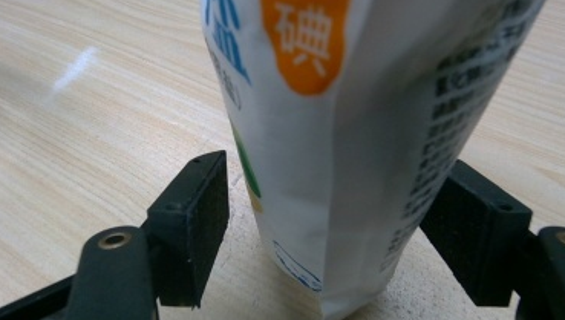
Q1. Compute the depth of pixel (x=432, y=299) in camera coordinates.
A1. Around 12.1cm.

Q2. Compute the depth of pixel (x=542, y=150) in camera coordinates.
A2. Around 16.4cm.

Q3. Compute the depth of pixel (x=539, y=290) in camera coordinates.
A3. Around 6.0cm.

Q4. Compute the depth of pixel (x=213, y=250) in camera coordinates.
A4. Around 8.7cm.

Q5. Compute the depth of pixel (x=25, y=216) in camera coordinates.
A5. Around 13.8cm.

